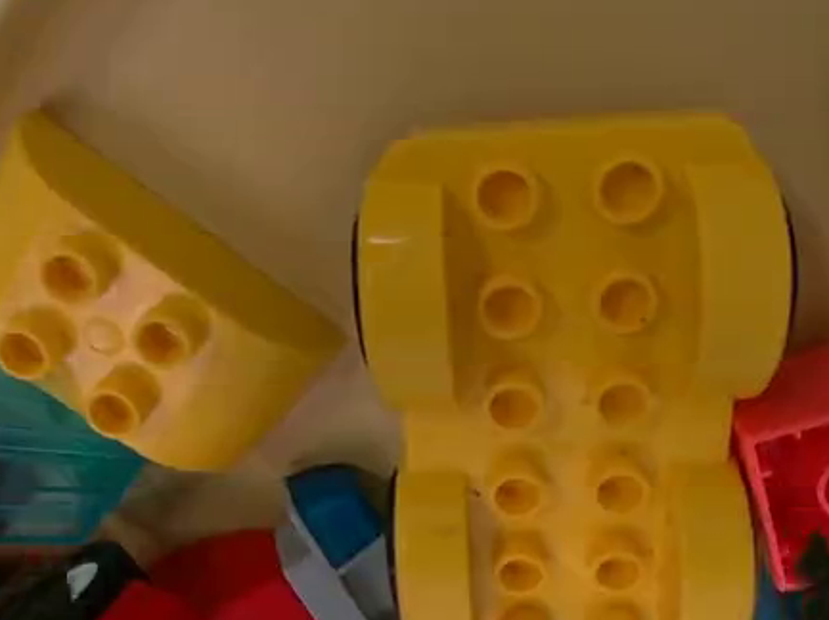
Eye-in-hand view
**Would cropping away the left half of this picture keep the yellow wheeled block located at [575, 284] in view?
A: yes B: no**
A: yes

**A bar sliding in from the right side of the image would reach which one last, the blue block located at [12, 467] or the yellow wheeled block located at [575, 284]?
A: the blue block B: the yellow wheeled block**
A: the blue block

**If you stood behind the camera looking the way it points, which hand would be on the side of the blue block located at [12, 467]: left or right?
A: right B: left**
B: left

